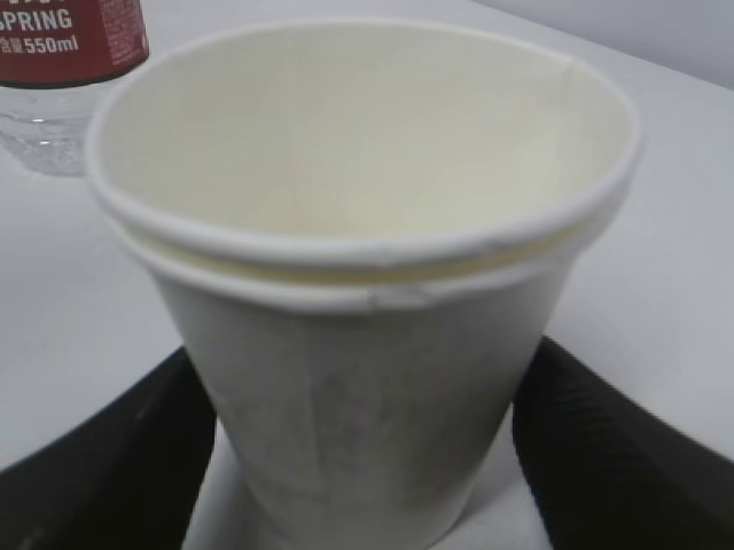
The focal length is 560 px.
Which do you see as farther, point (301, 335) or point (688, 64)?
point (688, 64)

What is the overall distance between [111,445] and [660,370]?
0.473ft

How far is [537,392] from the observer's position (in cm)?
10.6

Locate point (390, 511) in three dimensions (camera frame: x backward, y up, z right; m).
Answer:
(-0.102, -0.046, 0.004)

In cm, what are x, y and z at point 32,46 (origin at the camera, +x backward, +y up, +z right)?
(-18.8, 6.9, -11.2)

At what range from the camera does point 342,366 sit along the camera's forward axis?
69 millimetres

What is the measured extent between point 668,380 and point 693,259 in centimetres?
6.4

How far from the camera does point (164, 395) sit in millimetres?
92

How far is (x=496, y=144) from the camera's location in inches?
4.38

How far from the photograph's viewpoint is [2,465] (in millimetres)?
130

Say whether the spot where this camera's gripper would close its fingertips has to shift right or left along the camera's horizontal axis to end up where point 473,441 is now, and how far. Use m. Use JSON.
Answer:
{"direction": "right", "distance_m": 0.019}

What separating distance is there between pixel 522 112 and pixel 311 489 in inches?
3.05

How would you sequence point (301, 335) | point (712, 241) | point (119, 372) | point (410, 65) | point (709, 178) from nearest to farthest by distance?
point (301, 335) < point (410, 65) < point (119, 372) < point (712, 241) < point (709, 178)

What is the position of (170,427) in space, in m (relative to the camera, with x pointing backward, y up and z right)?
(-0.093, -0.029, -0.033)

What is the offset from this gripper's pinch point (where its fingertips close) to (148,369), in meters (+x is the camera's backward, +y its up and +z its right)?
(-0.033, -0.006, -0.059)

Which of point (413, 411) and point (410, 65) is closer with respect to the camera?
point (413, 411)

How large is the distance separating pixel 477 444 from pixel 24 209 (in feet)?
0.618

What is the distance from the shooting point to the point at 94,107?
0.686 feet

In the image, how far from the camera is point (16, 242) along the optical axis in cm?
19.4

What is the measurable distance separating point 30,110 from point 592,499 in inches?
8.47

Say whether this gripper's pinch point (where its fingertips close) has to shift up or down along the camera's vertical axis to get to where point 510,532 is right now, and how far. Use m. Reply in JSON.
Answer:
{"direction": "down", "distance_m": 0.035}

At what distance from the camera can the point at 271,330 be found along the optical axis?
6.7 centimetres

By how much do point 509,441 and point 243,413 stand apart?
0.080 m

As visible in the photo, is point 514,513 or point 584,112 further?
point 514,513

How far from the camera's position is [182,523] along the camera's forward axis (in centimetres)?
10.1

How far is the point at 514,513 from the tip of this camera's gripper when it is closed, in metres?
0.047

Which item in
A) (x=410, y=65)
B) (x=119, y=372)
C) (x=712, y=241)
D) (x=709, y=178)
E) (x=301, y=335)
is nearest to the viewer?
(x=301, y=335)
